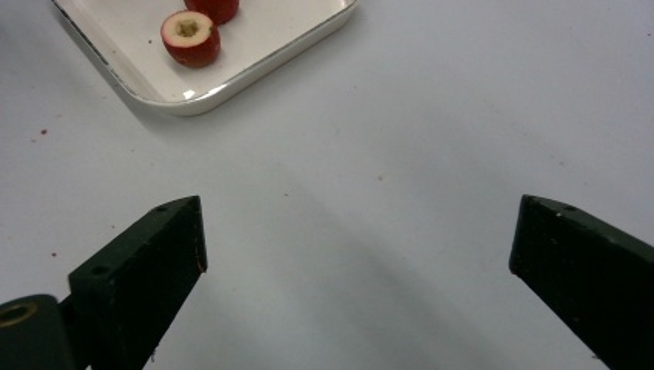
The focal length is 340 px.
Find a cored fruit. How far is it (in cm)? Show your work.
Pixel: (188, 30)
Endpoints: (162, 39), (219, 39)
Size in the image = 219 − 162 = 57 px
True size ≈ 2.8 cm
Distance from the camera = focal length × true size / size in the image = 340 × 2.8 / 57 = 16.7 cm
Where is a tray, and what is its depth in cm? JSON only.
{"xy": [275, 26], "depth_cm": 20.0}
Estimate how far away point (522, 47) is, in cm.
20.7
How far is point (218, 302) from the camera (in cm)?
13.8
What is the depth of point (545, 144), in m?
0.178
